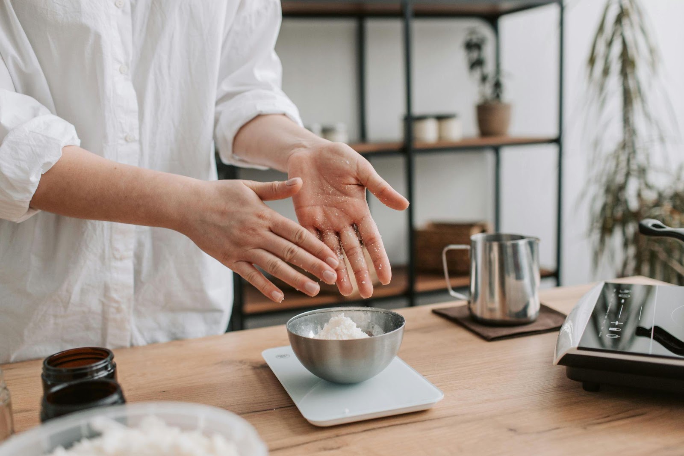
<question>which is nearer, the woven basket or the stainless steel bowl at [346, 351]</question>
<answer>The stainless steel bowl sits closer.</answer>
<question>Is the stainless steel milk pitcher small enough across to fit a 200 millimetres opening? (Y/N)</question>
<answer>Y</answer>
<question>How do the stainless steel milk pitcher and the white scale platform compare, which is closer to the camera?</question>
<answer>I'd say the white scale platform.</answer>
